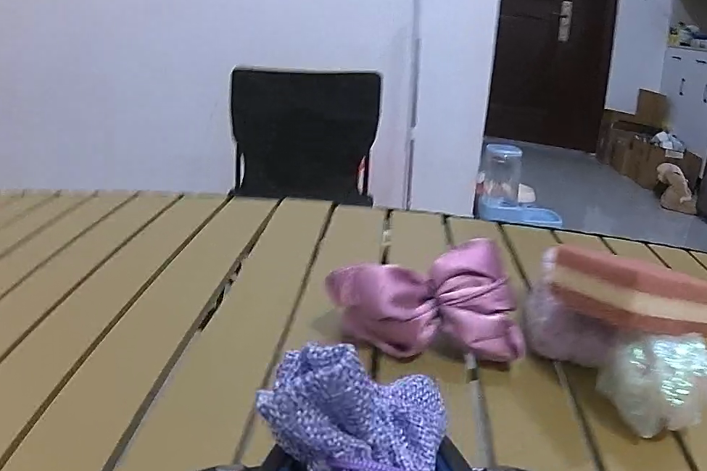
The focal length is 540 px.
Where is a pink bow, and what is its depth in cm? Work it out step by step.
Pixel: (397, 309)
Edges: (345, 331), (511, 296)
Size in pixels = √((511 - 345)² + (331 - 296)²) = 170 px
Actual size ≈ 10.4 cm
Depth = focal length · actual size / size in pixels = 540 · 10.4 / 170 = 33.0 cm
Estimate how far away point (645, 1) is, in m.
3.198
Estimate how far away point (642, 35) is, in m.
3.336
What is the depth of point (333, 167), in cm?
126.5
